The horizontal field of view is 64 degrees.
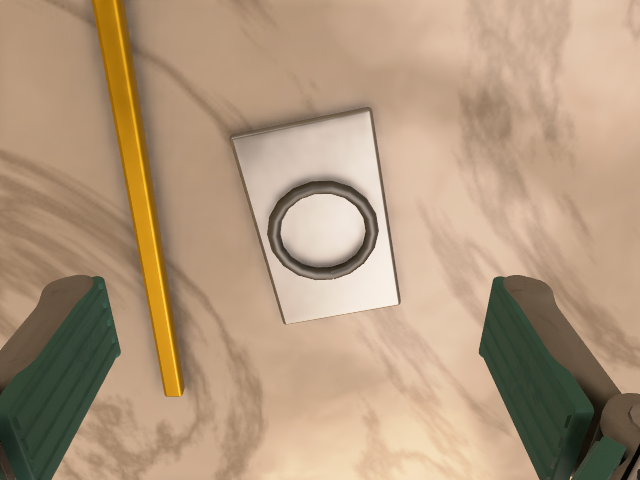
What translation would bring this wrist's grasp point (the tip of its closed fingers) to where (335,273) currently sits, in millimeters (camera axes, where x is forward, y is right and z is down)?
(103, 12, -4)

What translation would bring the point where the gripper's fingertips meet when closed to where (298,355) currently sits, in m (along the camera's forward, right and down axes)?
(0.138, -0.006, 0.042)

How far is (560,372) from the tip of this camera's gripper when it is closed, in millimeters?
63

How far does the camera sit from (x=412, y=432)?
30.3 cm

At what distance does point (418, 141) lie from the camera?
0.716ft

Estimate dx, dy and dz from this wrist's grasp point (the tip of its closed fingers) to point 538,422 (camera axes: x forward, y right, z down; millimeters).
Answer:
(-30, 50, 18)

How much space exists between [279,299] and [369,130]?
0.304 ft

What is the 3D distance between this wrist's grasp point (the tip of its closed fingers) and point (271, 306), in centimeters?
12.5

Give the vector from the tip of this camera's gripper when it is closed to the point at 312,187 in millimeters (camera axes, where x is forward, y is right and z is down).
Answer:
(82, 2, -41)

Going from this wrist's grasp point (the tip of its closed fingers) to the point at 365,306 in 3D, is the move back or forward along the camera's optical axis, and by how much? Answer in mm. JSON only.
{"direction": "forward", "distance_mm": 119}

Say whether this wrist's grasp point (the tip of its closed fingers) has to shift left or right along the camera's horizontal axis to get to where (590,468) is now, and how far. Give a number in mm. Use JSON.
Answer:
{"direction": "right", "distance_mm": 47}

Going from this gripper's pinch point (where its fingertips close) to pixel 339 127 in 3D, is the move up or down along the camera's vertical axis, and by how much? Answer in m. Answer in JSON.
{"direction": "up", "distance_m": 0.065}

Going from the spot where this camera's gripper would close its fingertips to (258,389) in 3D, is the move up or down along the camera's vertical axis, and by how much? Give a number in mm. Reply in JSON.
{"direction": "down", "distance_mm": 63}

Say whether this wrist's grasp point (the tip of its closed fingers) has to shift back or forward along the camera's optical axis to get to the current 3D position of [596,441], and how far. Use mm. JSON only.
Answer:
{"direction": "back", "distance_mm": 47}

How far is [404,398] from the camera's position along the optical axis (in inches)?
11.42

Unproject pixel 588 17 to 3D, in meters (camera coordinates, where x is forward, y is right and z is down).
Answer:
(0.197, 0.102, -0.085)

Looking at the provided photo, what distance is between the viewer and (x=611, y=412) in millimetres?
89

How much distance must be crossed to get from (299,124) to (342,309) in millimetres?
95

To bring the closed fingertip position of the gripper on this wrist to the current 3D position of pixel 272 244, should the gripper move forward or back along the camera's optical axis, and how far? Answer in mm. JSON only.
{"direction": "forward", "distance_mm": 95}

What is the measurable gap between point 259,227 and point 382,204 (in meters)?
0.056
